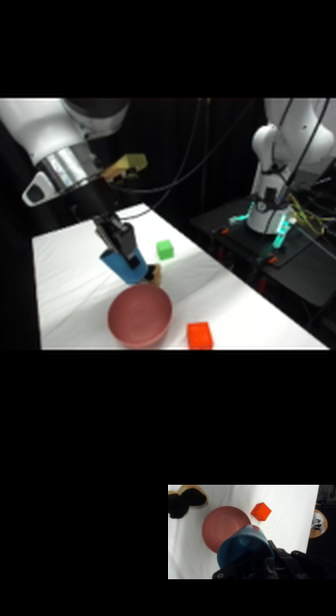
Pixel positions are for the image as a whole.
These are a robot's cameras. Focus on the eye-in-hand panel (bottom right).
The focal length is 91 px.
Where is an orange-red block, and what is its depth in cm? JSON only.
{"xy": [260, 511], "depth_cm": 37.3}
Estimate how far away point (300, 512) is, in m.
0.549
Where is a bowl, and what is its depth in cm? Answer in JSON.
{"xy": [220, 528], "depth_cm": 35.9}
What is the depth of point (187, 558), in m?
0.326
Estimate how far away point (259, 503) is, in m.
0.386
